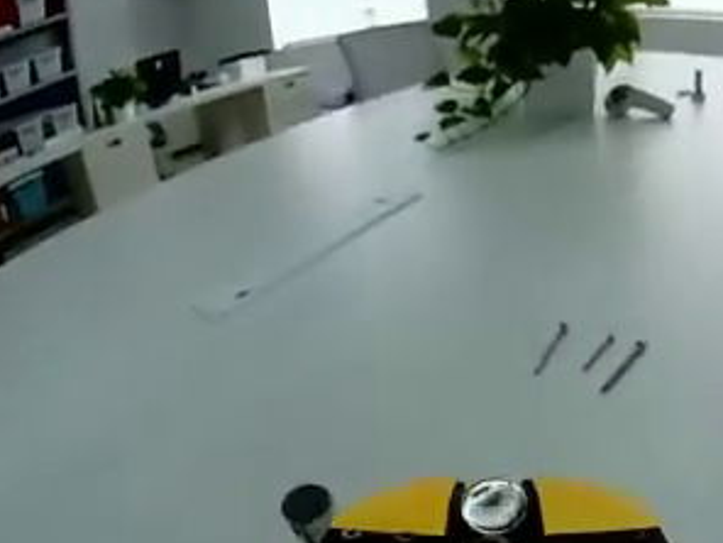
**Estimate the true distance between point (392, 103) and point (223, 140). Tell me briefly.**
The direct distance between point (392, 103) and point (223, 140) works out to 268.5 cm.

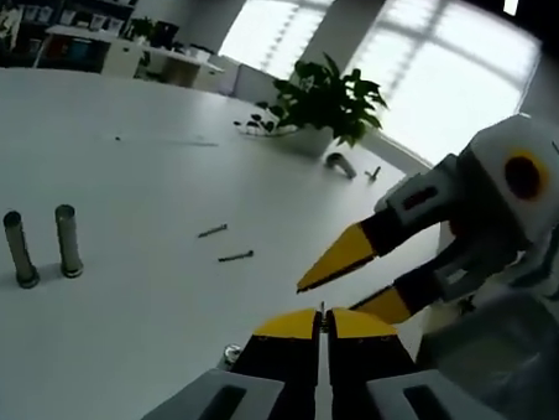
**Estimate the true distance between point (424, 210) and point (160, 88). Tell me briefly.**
The direct distance between point (424, 210) and point (160, 88) works out to 101.8 cm.

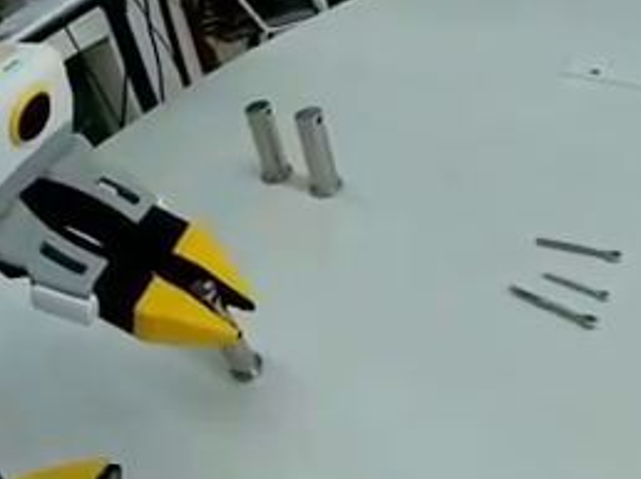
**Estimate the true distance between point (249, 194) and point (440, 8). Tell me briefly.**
The direct distance between point (249, 194) and point (440, 8) works out to 50.5 cm.

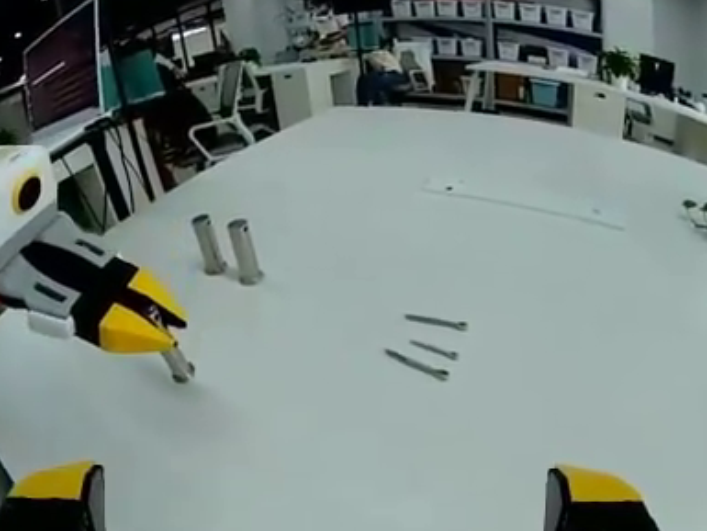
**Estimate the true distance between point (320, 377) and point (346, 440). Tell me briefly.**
The direct distance between point (320, 377) and point (346, 440) works out to 5.7 cm.

